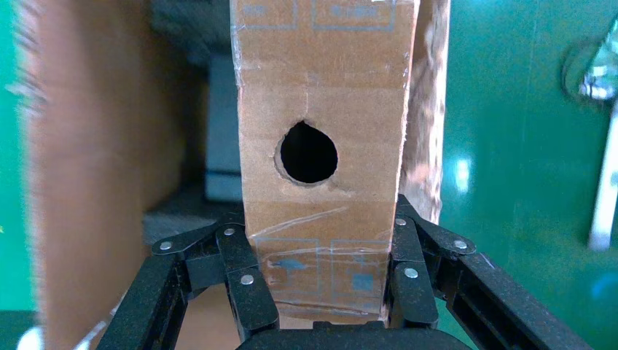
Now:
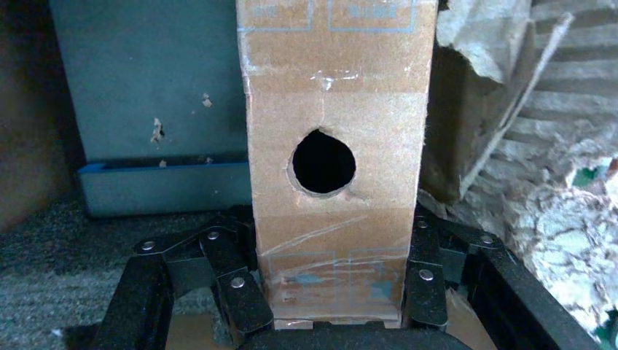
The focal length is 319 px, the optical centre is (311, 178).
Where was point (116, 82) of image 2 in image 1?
[234, 130]
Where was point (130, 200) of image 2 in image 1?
[226, 193]
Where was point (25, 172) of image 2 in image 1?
[179, 170]
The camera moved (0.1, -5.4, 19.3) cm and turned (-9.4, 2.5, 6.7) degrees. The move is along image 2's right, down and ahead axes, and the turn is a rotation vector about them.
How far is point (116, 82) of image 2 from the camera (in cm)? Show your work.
Match in image 1: (234, 130)
Lens distortion: small
With the camera's turn undone = (234, 130) rotated by (9.4, -2.5, -6.7) degrees = (207, 85)
Disparity in x = 207 - 116 = 91 px
Pixels from centre = 207 - 311 = -104 px
Depth = (focal length * move right - pixels from centre * move ahead) / disparity = (319 * 0.1 - (-104) * 19.3) / 91 = (31.9 - (-2007.2)) / 91 = 2039.1 / 91 = 22.4 cm
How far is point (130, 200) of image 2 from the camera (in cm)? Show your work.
Match in image 1: (226, 193)
Lens distortion: small
With the camera's turn undone = (226, 193) rotated by (9.4, -2.5, -6.7) degrees = (210, 151)
Disparity in x = 210 - 130 = 80 px
Pixels from centre = 210 - 311 = -101 px
Depth = (focal length * move right - pixels from centre * move ahead) / disparity = (319 * 0.1 - (-101) * 19.3) / 80 = (31.9 - (-1949.3)) / 80 = 1981.2 / 80 = 24.8 cm
